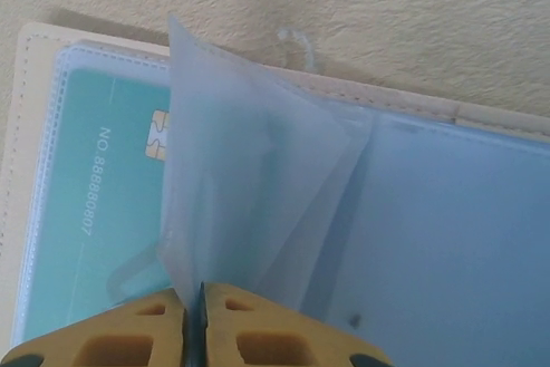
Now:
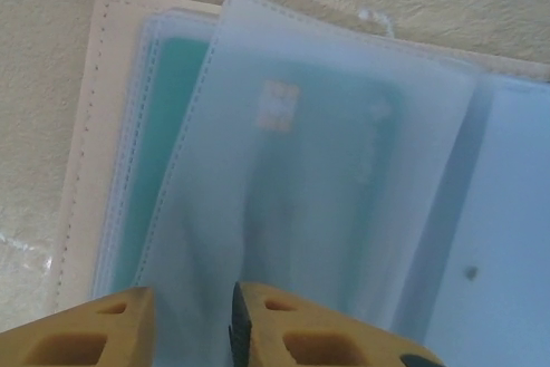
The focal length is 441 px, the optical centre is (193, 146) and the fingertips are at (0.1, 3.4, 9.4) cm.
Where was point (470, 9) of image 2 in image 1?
[395, 30]
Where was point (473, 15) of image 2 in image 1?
[399, 36]
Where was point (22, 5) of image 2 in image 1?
out of view
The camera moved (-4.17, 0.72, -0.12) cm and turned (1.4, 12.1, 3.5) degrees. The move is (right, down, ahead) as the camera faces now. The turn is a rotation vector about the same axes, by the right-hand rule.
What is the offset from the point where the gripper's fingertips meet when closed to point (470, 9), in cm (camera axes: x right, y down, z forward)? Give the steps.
Same point in image 1: (395, 30)
Lens distortion: small
With the camera's turn undone = (395, 30) rotated by (-1.4, -12.1, -3.5) degrees = (284, 40)
Shift in x = 284 − 470 = -186 px
Pixels from centre = 284 − 193 = 91 px
Depth = (focal length × move right − pixels from centre × move ahead) / shift = (441 × (-4.17) − 91 × (-0.12)) / (-186) = (-1838.97 − (-10.92)) / (-186) = -1828.05 / (-186) = 9.8 cm
Right of the camera = (x − centre x) × depth / focal length = (470 − 193) × 9.8 / 441 = 6.2 cm
Down from the camera = (y − centre y) × depth / focal length = (9 − 146) × 9.8 / 441 = -3.0 cm
From the fingertips = (right, down, depth) − fingertips = (6.2, -3.0, 9.8) − (0.1, 3.4, 9.4) = (6.1, -6.4, 0.4) cm
Between the fingers? no
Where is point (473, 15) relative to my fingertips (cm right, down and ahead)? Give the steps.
Same point in image 1: (399, 36)
Lens distortion: small
With the camera's turn undone = (399, 36) rotated by (-1.4, -12.1, -3.5) degrees = (287, 46)
Shift in x = 287 − 473 = -186 px
Pixels from centre = 287 − 193 = 94 px
Depth = (focal length × move right − pixels from centre × move ahead) / shift = (441 × (-4.17) − 94 × (-0.12)) / (-186) = (-1838.97 − (-11.28)) / (-186) = -1827.69 / (-186) = 9.8 cm
Right of the camera = (x − centre x) × depth / focal length = (473 − 193) × 9.8 / 441 = 6.2 cm
Down from the camera = (y − centre y) × depth / focal length = (15 − 146) × 9.8 / 441 = -2.9 cm
From the fingertips = (right, down, depth) − fingertips = (6.2, -2.9, 9.8) − (0.1, 3.4, 9.4) = (6.1, -6.3, 0.4) cm
Between the fingers? no
